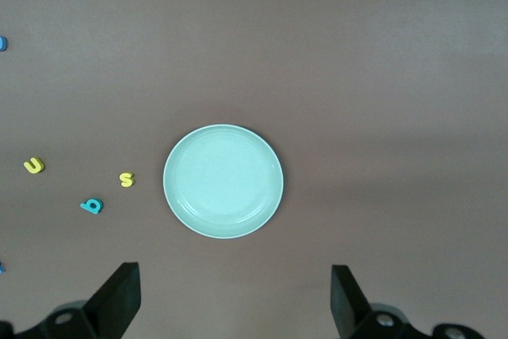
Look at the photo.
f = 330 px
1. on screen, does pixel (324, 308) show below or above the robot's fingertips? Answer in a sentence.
In the photo, pixel (324, 308) is below the robot's fingertips.
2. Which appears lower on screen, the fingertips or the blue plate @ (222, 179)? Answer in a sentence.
The fingertips are lower in the 2D image.
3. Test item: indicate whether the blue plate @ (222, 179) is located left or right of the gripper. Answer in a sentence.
The blue plate lies to the gripper's left.
